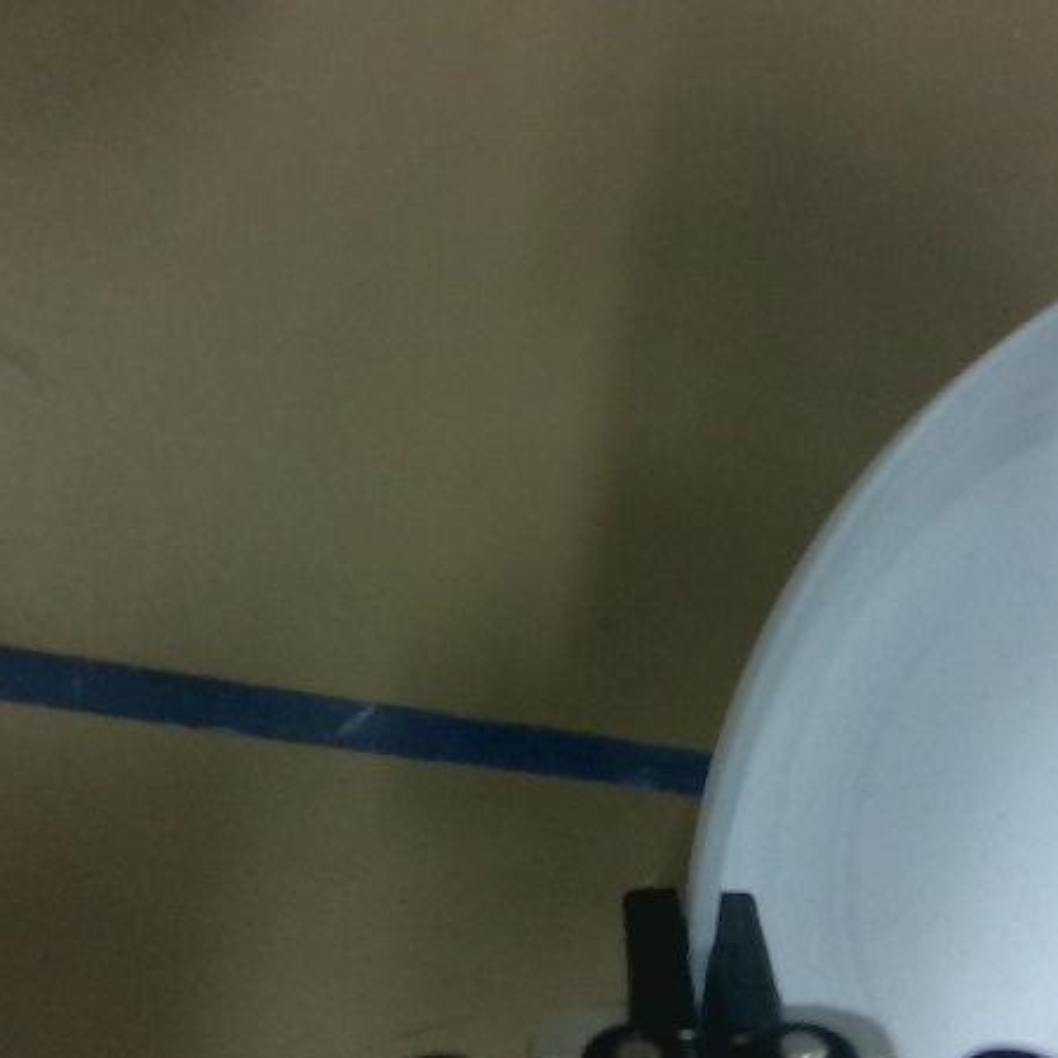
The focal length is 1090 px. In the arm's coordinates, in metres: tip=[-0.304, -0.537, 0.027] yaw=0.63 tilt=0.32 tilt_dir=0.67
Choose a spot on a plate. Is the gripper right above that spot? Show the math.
Plate: at (1028, 800)
Spot straight below the gripper: (594, 853)
Gap right in the image ~ 0.078 m
Gap up in the image ~ 0.009 m
Image right, in the arm's axes = (cos(yaw), sin(yaw)) = (cos(0.63), sin(0.63)) = (0.808, 0.589)
Image up, in the arm's axes = (-sin(yaw), cos(yaw)) = (-0.589, 0.808)
Move = gap right * image right + gap up * image up = 0.078 * (0.808, 0.589) + 0.009 * (-0.589, 0.808) = (0.058, 0.053) m
Goal = tip + move = (-0.304, -0.537) + (0.058, 0.053) = (-0.246, -0.484) m
Distance to move = sqrt(0.058**2 + 0.053**2) = 0.079 m
Lined up (within 0.02 m)? 0.079 >= 0.02, so no
